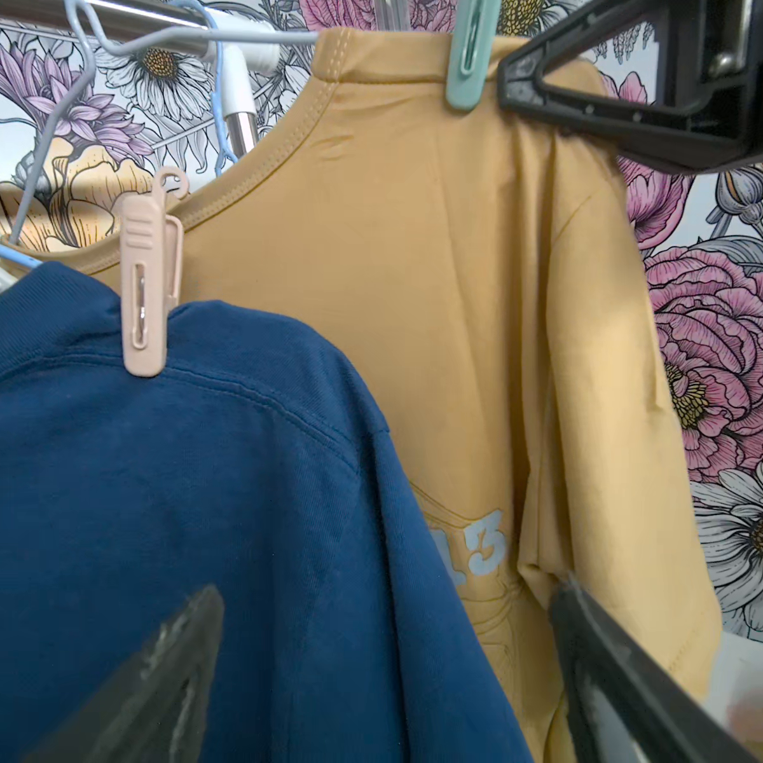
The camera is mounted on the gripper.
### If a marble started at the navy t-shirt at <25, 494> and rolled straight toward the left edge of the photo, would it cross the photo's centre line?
no

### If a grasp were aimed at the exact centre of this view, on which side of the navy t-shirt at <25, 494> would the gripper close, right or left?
right

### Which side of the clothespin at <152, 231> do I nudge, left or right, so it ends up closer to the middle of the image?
left

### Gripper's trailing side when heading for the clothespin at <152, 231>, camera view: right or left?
right

